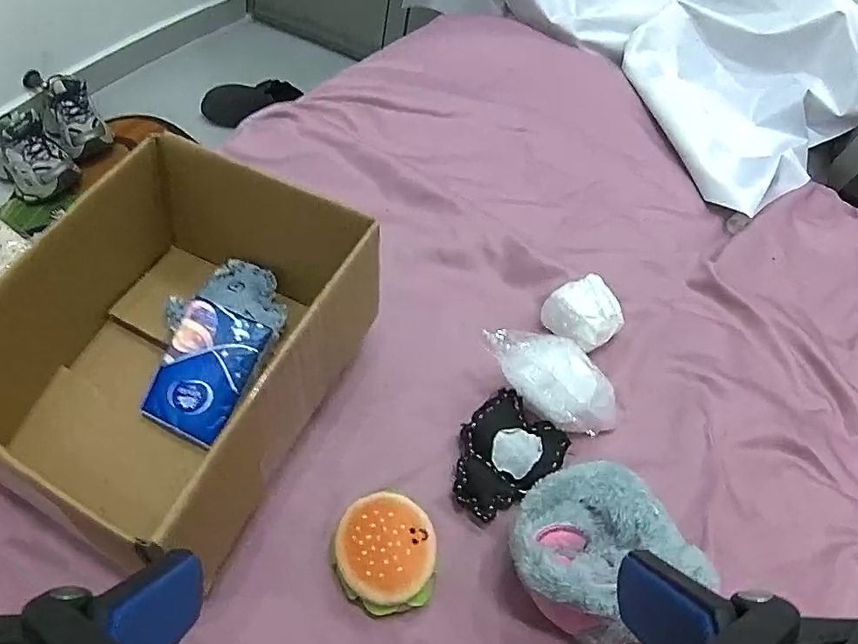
- Which horizontal direction in the camera image points from the blue packet located at (205,384) toward the grey fluffy slipper: right or left?
- right
- Turn this photo 90° to the right: does the black pouch end up below or above the blue packet located at (205,384)?
- below
- If the grey fluffy slipper gets towed away from the middle of the image, which side goes first, right or left?
- right
